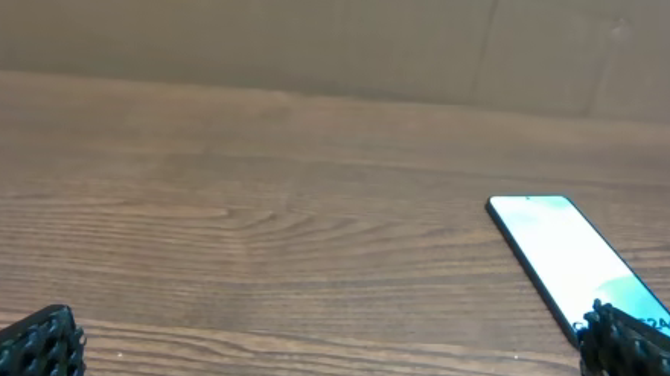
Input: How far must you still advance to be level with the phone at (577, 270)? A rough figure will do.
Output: 0.21 metres.
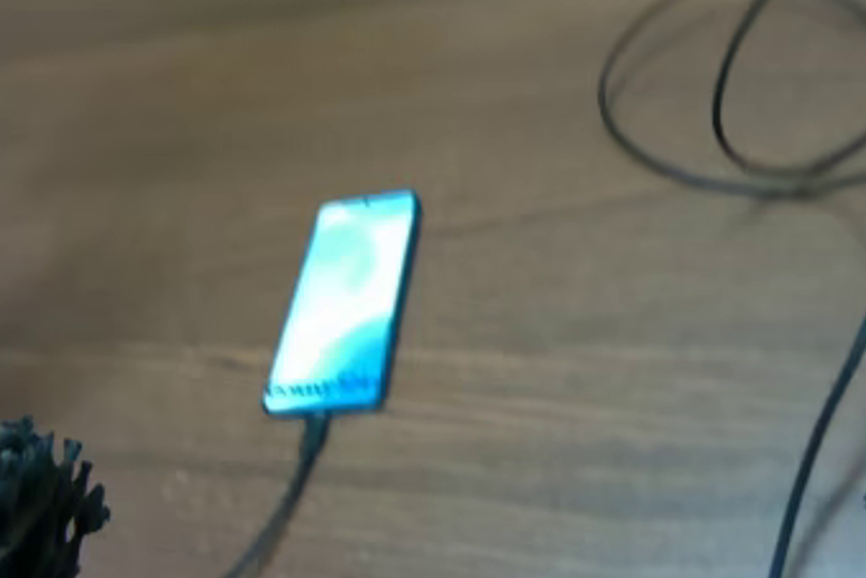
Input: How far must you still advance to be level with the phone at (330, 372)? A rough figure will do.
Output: 0.32 metres.
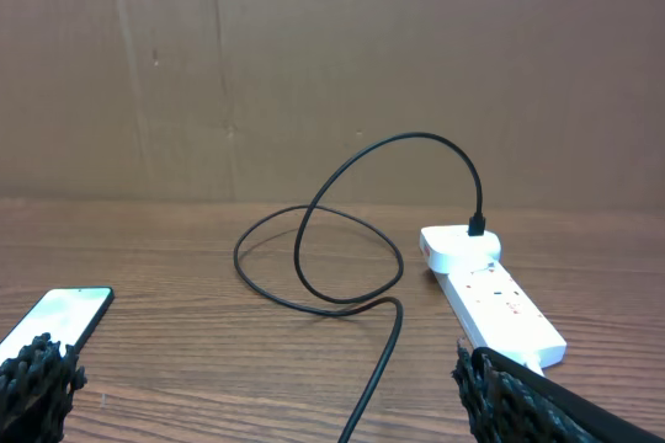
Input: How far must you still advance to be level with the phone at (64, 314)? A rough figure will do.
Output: 0.24 metres.
